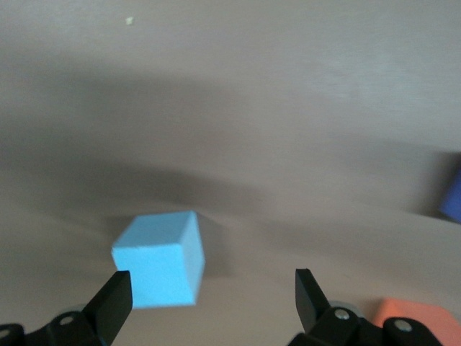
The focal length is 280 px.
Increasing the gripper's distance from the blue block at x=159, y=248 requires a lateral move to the right.
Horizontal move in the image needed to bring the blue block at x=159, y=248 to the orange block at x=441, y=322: right.
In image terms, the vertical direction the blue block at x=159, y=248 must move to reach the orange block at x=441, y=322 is down.
